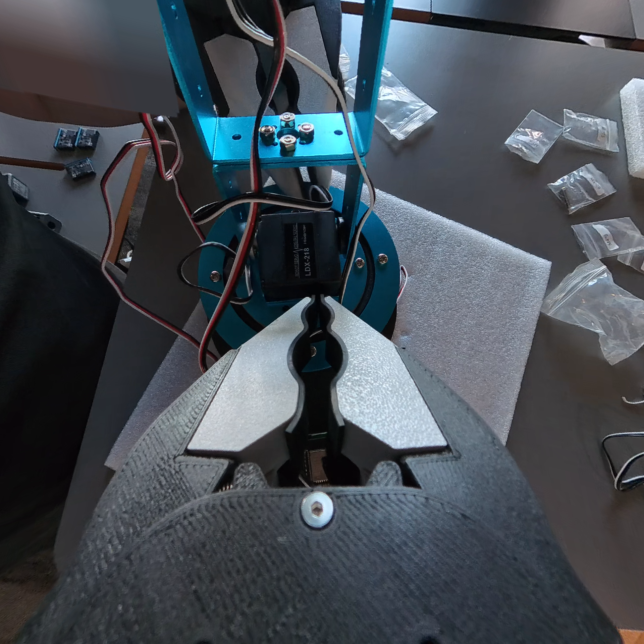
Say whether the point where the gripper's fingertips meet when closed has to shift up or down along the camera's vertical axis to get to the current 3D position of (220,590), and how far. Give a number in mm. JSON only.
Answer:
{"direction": "down", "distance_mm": 54}

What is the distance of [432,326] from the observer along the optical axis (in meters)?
0.237

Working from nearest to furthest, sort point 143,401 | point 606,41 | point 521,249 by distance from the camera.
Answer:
point 143,401 → point 521,249 → point 606,41

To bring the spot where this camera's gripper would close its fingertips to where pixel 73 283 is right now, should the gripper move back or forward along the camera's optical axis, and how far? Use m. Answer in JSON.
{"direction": "forward", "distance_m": 0.075}

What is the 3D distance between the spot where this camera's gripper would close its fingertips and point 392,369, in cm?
7.5

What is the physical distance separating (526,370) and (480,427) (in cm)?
21.7

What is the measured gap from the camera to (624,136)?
11.68 inches

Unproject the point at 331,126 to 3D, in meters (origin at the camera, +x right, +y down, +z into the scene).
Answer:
(0.004, -0.074, 0.103)

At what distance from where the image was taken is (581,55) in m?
0.320

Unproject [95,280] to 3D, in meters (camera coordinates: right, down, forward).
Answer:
(-0.216, -0.040, 0.258)

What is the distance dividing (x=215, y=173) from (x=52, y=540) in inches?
14.62

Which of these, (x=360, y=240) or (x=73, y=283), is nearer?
(x=360, y=240)

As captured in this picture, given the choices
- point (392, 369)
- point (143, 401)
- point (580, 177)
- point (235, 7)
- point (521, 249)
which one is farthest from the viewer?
point (580, 177)

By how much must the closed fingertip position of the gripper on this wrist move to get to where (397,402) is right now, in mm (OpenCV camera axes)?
(23, 36, -77)

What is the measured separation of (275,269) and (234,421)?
81mm

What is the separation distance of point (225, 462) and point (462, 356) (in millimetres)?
222

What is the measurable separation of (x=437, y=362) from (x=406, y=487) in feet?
0.620

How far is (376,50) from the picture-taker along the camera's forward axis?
0.242 ft

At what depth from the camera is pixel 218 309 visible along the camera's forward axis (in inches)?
4.66

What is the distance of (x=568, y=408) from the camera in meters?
0.231

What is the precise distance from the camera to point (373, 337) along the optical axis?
102 millimetres

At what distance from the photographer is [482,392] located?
226 millimetres

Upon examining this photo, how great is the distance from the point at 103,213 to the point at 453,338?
0.774 metres

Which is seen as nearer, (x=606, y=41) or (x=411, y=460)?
(x=411, y=460)

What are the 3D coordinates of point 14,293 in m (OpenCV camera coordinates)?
(-0.204, -0.019, 0.180)

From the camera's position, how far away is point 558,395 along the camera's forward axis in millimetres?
233

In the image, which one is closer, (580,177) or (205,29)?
(205,29)
